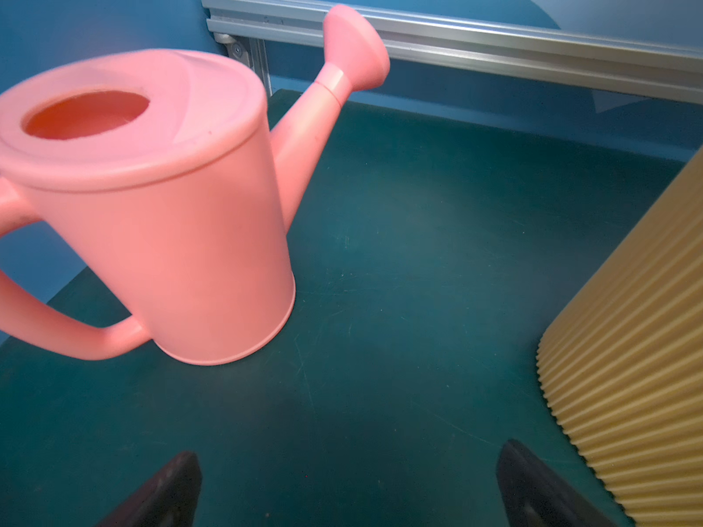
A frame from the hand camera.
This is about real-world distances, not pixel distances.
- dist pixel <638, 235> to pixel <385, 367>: 5.1 in
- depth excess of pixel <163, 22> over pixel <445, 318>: 3.3 in
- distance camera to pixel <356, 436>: 5.8 in
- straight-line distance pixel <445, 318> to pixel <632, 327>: 3.6 in
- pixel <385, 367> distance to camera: 6.7 in
